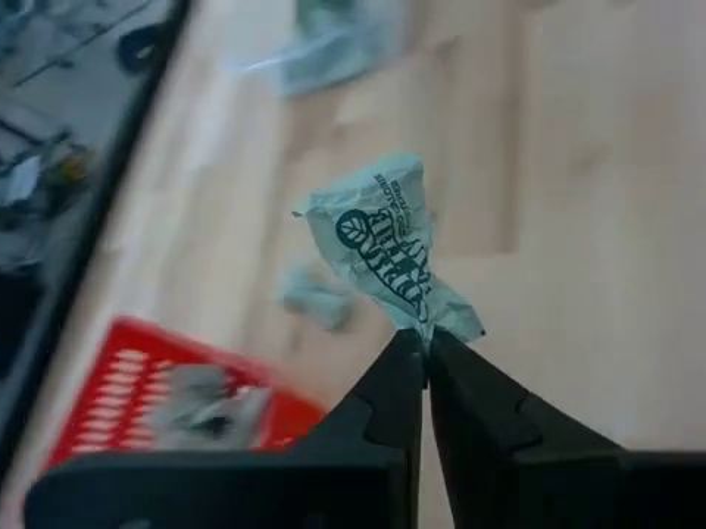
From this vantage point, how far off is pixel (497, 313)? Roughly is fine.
Around 21 centimetres
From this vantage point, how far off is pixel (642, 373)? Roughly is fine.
Around 17 centimetres
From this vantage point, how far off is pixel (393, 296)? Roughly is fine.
Around 11 centimetres
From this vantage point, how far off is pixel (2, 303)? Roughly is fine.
Around 223 centimetres
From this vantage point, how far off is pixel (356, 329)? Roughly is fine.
Around 25 centimetres
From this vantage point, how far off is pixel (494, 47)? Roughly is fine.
Around 28 centimetres
